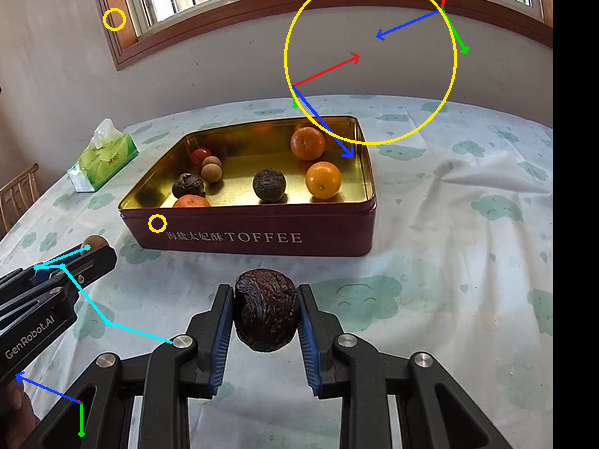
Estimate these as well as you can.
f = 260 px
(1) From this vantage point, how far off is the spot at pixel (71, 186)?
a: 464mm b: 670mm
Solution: a
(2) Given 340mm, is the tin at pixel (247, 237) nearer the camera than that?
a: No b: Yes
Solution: b
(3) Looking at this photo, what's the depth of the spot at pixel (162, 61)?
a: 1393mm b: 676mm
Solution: b
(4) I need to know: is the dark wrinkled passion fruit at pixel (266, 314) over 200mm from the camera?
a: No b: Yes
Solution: a
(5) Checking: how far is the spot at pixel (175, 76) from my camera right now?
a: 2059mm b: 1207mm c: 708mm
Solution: c
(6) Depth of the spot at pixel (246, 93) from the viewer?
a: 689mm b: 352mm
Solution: a
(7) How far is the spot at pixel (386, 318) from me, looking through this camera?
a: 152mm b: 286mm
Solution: a
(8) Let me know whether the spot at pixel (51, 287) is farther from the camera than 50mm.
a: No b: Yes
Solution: b
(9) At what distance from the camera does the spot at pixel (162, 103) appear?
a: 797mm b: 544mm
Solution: a
